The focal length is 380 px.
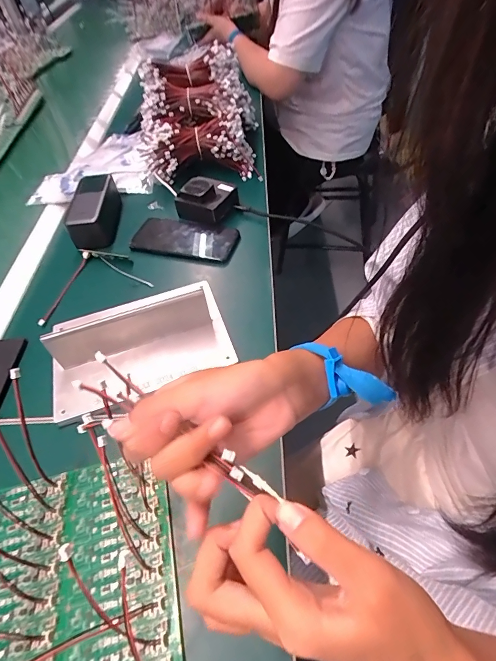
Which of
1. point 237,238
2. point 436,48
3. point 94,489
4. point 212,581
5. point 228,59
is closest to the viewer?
point 212,581

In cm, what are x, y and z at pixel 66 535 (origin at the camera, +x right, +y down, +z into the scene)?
(-15.6, 17.6, 32.6)

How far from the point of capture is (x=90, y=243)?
22.84 inches

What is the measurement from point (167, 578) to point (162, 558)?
1.6 centimetres

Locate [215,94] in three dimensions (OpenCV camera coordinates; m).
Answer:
(-0.055, -0.400, 0.643)

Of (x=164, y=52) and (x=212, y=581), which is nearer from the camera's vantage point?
(x=212, y=581)

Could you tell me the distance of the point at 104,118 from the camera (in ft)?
5.905

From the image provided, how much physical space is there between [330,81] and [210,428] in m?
0.965

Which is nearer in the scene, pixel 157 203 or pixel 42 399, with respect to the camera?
pixel 42 399

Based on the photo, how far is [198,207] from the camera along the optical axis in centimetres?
56.4

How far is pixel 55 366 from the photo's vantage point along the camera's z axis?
424 mm

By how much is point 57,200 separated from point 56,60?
2.759 feet

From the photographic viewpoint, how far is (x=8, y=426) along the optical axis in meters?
0.402

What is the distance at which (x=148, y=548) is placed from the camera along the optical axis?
1.023ft

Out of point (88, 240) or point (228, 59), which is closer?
point (88, 240)

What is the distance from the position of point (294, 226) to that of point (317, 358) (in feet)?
3.758

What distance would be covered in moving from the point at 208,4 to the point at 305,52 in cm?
38.2

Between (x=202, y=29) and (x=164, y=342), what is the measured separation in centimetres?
97.8

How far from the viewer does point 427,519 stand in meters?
0.365

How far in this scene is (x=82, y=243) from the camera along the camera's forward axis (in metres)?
0.574

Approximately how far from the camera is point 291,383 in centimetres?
25.4

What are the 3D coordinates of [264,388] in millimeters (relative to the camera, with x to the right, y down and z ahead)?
(11, 36, 236)

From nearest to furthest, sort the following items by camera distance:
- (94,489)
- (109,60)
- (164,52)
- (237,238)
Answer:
(94,489) → (237,238) → (164,52) → (109,60)
